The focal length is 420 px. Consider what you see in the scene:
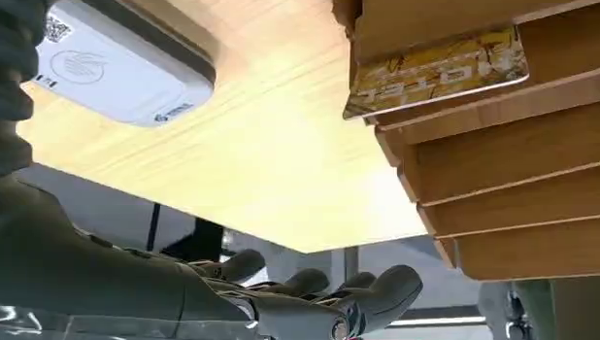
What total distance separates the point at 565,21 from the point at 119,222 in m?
3.351

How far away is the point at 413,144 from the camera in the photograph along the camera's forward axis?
0.211 meters

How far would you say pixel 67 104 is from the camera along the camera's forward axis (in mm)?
333

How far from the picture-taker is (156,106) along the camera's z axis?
0.290 meters

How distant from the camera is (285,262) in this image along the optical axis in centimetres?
155.3

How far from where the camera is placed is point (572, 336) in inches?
9.69

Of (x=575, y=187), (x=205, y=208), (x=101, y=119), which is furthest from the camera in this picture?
(x=205, y=208)

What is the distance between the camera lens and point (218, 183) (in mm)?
470

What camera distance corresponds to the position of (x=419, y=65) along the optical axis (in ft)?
0.451

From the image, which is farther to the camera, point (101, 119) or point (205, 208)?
point (205, 208)

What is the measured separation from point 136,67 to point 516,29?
204mm

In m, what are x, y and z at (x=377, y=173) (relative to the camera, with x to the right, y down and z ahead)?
(0.081, 0.004, 0.436)

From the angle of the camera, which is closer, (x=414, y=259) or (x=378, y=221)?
(x=378, y=221)

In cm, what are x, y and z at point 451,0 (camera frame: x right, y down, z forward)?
(5.3, -5.9, 14.5)

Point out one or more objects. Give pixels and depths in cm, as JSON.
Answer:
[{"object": "rack", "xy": [563, 145], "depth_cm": 17.1}, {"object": "yellow patterned card", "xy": [436, 72], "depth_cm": 12.9}, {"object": "sensor", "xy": [111, 68], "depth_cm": 25.3}]

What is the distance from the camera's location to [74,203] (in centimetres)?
281.4

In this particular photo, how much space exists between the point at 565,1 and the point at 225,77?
0.219m

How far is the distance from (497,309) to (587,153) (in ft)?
11.482
